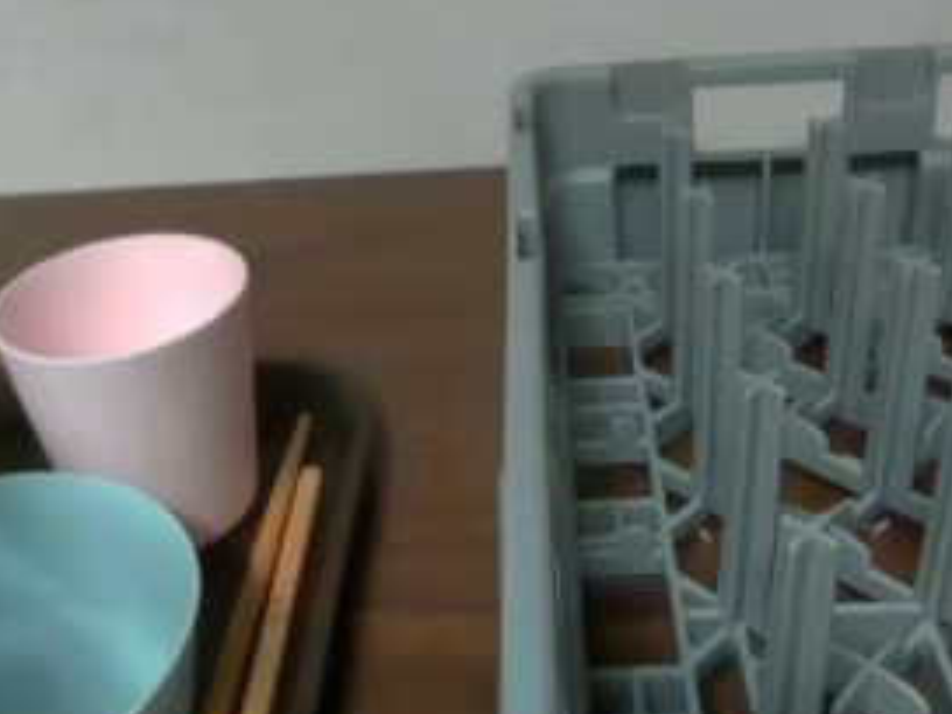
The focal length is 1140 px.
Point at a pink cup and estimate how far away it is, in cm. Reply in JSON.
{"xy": [124, 316], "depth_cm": 37.6}
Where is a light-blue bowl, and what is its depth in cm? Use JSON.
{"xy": [22, 575], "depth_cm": 33.4}
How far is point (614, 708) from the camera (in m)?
0.291
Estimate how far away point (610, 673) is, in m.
0.295
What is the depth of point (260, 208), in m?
0.598
